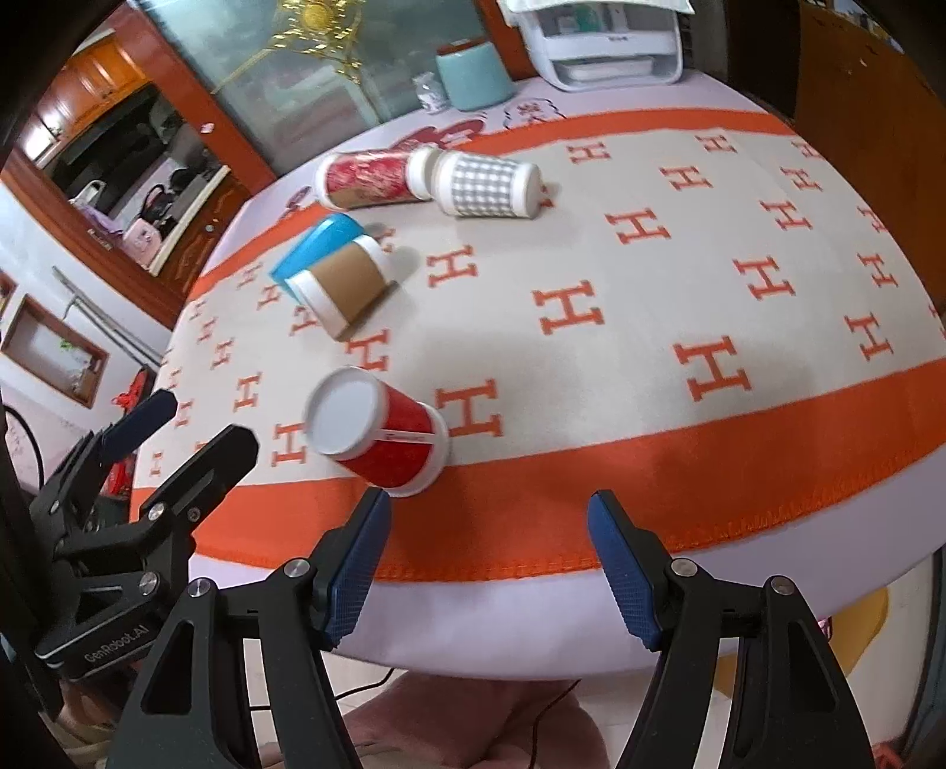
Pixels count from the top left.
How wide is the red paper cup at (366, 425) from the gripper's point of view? approx. 53 mm
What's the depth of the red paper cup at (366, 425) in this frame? approx. 175 mm
